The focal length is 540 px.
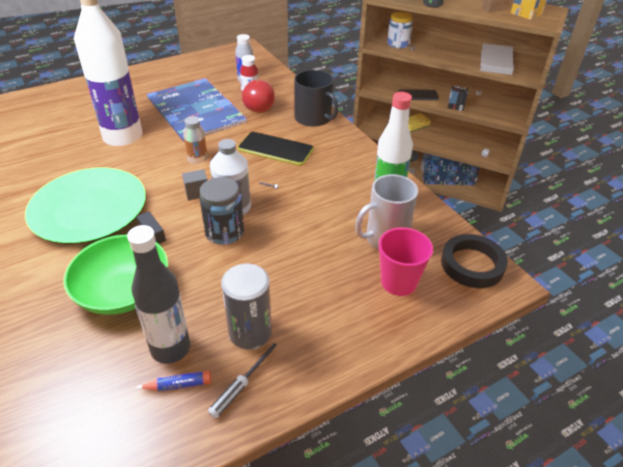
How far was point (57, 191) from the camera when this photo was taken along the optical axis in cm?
105.2

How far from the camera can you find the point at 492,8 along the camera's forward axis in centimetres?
183.3

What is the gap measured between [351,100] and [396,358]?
2.258 metres

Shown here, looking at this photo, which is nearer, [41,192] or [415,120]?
[41,192]

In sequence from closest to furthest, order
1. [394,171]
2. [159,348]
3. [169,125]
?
[159,348] → [394,171] → [169,125]

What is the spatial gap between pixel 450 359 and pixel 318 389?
1.063 m

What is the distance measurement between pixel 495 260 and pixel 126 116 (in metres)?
0.800

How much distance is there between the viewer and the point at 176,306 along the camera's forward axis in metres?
0.728

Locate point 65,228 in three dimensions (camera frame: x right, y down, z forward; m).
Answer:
(-0.451, -0.010, 0.987)

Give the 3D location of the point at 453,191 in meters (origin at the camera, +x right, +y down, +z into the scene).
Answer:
(0.601, -0.178, 2.309)

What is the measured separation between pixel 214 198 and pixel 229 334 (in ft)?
0.756

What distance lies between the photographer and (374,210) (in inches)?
36.40

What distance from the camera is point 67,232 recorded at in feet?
3.198

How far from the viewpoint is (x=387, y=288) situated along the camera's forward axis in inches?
35.02

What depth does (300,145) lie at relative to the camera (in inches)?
46.75

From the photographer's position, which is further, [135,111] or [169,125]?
[169,125]

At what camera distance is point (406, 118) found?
0.920m
